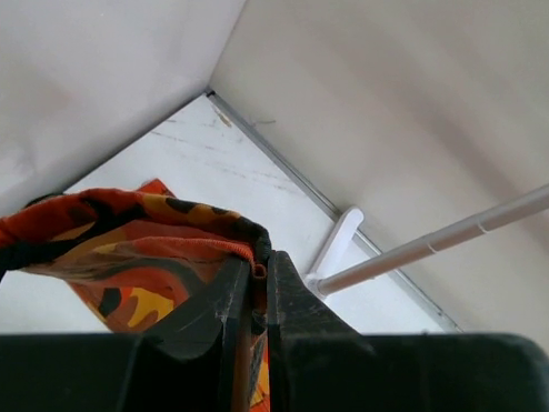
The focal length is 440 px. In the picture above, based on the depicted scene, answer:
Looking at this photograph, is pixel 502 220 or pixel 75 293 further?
pixel 75 293

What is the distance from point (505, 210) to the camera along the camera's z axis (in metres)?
0.396

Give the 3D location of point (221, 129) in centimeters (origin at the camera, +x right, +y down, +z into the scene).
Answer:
(-8.8, -12.8, 73.1)

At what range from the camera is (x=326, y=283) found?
0.619m

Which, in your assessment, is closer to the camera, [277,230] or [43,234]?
[43,234]

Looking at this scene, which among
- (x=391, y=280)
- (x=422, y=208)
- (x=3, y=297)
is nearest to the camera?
(x=3, y=297)

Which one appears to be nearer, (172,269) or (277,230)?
(172,269)

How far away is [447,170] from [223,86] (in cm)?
39.2

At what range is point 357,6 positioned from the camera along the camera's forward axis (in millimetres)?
547

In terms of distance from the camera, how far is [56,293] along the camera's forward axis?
20.07 inches

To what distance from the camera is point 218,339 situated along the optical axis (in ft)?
0.241

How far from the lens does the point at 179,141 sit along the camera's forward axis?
681 mm

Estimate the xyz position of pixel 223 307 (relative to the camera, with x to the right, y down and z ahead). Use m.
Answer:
(-0.011, 0.021, 0.092)

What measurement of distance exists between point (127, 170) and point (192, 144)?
0.116m

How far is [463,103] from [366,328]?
1.228 feet

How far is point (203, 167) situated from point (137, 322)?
0.258 m

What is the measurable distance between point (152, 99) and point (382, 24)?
12.88 inches

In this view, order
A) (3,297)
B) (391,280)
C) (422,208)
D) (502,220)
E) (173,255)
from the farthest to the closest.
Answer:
(391,280) > (422,208) > (3,297) > (502,220) > (173,255)

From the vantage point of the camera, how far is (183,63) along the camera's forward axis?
2.015 ft

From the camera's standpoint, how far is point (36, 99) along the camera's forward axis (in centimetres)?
38.9

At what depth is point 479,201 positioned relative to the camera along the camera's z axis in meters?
0.631

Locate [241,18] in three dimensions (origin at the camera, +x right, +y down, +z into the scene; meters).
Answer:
(-0.049, -0.279, 0.647)

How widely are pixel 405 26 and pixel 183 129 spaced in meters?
0.359
